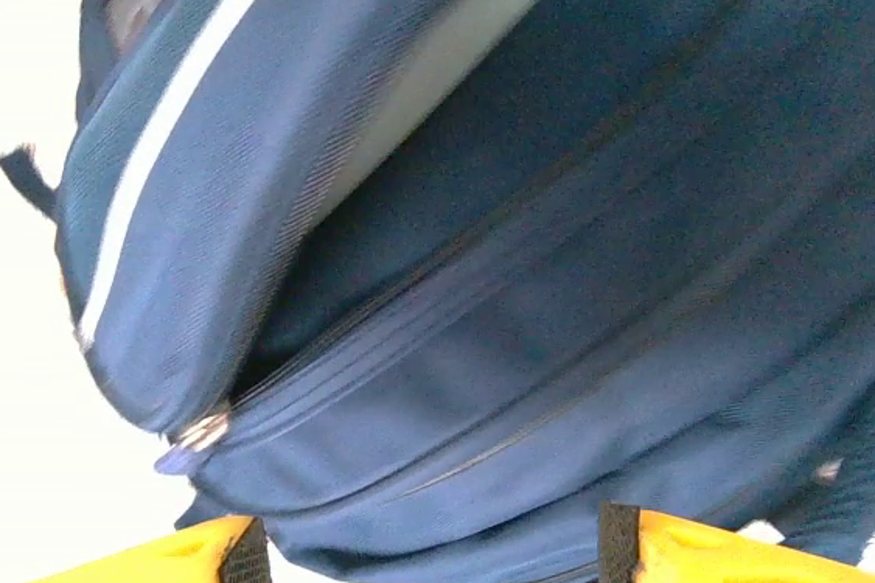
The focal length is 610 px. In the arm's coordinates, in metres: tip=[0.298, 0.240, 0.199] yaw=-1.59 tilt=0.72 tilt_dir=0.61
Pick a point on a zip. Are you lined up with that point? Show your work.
Zip: at (199, 436)
Going straight down, the gripper lands at: (563, 474)
Error right in the image ≈ -0.082 m
Error up in the image ≈ 0.011 m
Image right, in the arm's axes = (cos(yaw), sin(yaw)) = (cos(-1.59), sin(-1.59)) = (-0.019, -1.000)
Image up, in the arm's axes = (-sin(yaw), cos(yaw)) = (1.000, -0.019)
Move = error right * image right + error up * image up = -0.082 * (-0.019, -1.000) + 0.011 * (1.000, -0.019) = (0.013, 0.082) m
Goal = tip + move = (0.298, 0.240) + (0.013, 0.082) = (0.311, 0.322) m
Distance to move = sqrt(0.013^2 + 0.082^2) = 0.083 m
Lined up (within 0.02 m)? 0.083 >= 0.02, so no
